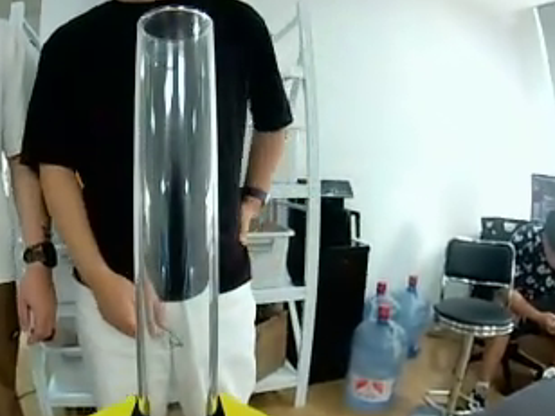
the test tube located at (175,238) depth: 0.1 metres.
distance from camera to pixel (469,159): 2.3 metres.
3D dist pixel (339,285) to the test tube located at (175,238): 1.8 metres.
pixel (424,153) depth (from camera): 2.2 metres.
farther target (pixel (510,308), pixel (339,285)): Pixel (339,285).
